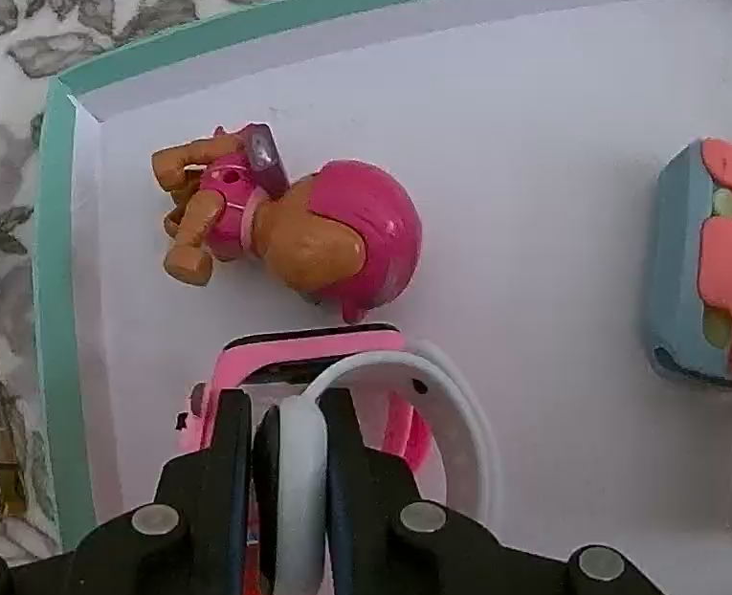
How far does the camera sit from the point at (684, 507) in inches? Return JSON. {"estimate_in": 5.9}
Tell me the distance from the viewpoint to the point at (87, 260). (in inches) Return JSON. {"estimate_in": 6.9}
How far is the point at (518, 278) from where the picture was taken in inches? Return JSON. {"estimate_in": 6.7}
